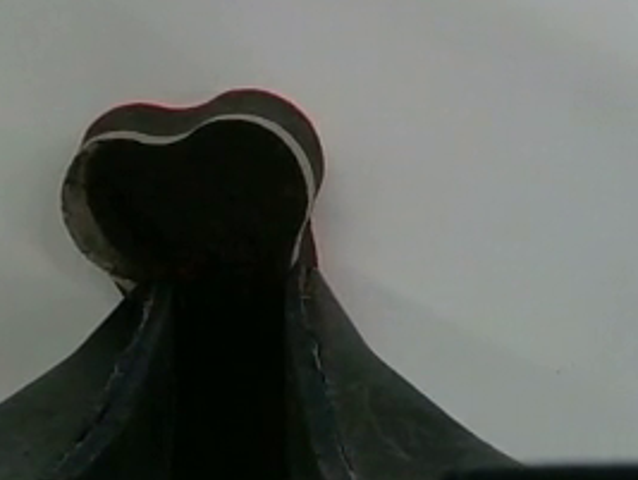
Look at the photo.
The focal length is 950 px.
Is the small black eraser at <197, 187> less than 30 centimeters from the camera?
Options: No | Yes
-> Yes
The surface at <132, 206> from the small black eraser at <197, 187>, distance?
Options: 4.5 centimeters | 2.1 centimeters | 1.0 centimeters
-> 1.0 centimeters
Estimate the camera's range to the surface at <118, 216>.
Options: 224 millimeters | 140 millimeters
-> 140 millimeters
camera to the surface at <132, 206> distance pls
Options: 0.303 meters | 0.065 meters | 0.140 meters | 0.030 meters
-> 0.140 meters
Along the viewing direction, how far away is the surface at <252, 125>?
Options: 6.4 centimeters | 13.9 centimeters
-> 13.9 centimeters
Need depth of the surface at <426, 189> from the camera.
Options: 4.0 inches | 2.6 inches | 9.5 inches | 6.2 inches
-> 6.2 inches
